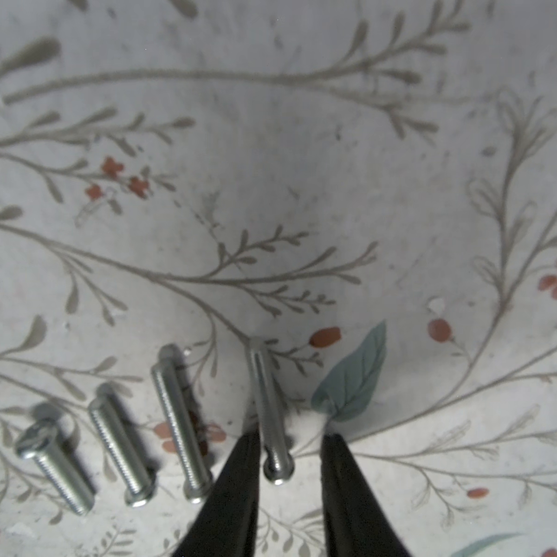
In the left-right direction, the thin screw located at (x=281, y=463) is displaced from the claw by four millimetres left.
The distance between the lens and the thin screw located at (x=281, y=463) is ninety-three millimetres.
